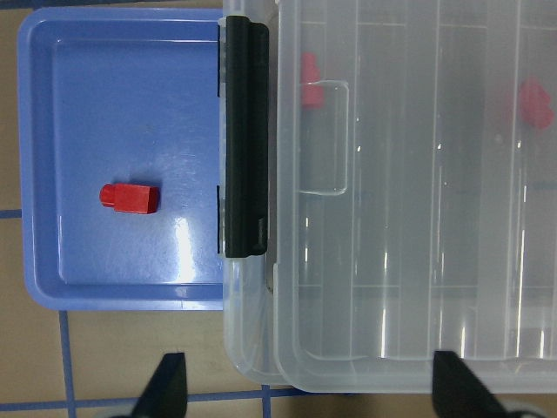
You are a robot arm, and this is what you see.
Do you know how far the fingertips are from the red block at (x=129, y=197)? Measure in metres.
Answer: 0.351 m.
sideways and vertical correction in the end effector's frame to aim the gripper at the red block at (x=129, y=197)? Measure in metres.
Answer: Left: 0.182 m and up: 0.042 m.
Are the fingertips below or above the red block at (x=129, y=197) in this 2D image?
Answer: Below.
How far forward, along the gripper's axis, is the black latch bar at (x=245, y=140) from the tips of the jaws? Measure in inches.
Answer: 6.1 in.
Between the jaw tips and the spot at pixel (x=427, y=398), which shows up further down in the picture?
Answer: The spot at pixel (x=427, y=398).
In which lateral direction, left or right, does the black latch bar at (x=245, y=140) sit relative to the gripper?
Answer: Left.
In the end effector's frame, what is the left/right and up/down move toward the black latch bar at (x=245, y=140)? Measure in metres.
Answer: Left: 0.039 m and up: 0.095 m.
